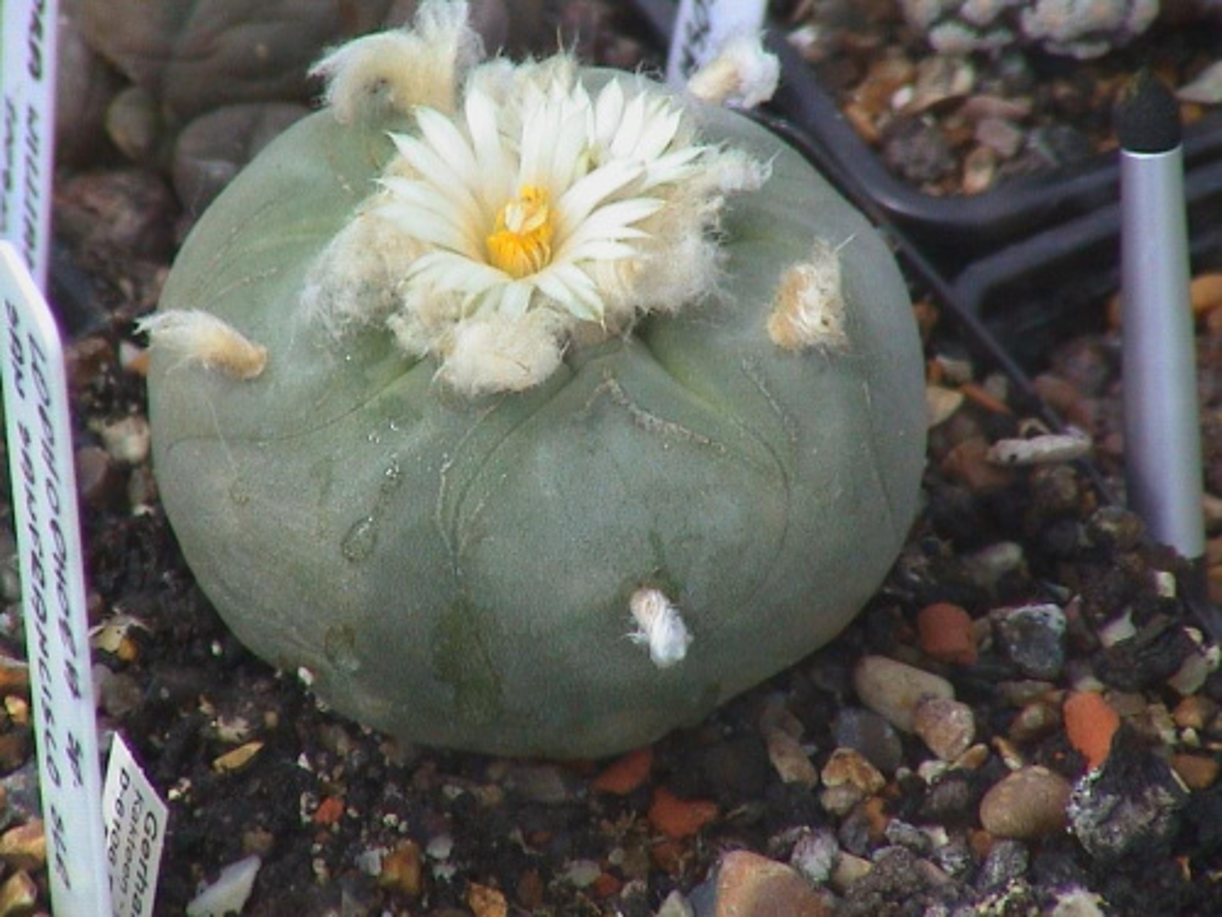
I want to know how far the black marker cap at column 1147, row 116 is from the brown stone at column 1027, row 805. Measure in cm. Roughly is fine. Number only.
8
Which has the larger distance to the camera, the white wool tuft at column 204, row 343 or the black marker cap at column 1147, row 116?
black marker cap
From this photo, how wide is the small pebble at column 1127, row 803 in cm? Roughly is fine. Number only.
1
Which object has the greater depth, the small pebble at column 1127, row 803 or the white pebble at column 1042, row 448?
white pebble
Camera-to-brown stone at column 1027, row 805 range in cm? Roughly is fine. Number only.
28
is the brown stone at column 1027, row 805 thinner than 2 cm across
yes
